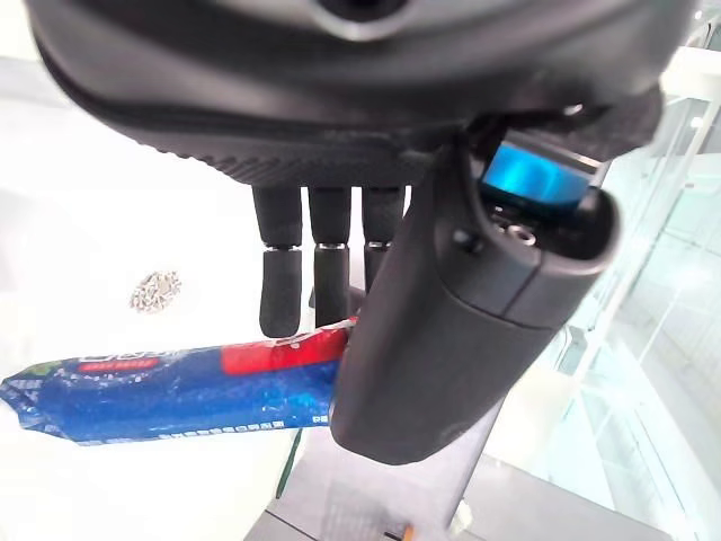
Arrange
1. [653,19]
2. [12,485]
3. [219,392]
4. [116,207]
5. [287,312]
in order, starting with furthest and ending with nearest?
[116,207] → [12,485] → [287,312] → [219,392] → [653,19]

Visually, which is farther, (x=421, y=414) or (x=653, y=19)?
(x=421, y=414)

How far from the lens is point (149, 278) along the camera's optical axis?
401mm

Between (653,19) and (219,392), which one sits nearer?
(653,19)

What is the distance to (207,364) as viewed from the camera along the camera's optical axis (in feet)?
0.33

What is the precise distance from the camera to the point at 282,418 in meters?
0.10

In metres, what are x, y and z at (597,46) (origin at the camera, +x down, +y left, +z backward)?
(-0.027, -0.027, -0.038)

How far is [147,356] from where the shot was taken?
0.350 feet

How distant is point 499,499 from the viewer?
0.82 meters

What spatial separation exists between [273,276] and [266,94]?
0.308 ft

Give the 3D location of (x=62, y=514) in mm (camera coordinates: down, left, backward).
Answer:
(211, 272, -301)

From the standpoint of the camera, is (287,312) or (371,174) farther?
(287,312)

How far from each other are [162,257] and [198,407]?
0.37 metres

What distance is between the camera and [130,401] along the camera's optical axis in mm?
97

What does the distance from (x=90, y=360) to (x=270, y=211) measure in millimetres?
77

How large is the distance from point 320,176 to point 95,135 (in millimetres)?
308

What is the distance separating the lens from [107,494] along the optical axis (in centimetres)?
34.5

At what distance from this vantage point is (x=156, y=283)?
41.0cm

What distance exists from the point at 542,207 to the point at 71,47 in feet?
0.23

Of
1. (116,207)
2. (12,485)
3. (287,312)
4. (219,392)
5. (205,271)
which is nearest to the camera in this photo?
(219,392)

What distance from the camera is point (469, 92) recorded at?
0.04 metres

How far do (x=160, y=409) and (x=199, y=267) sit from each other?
1.232ft

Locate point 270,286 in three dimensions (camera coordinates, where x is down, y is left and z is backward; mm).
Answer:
(2, 36, -135)
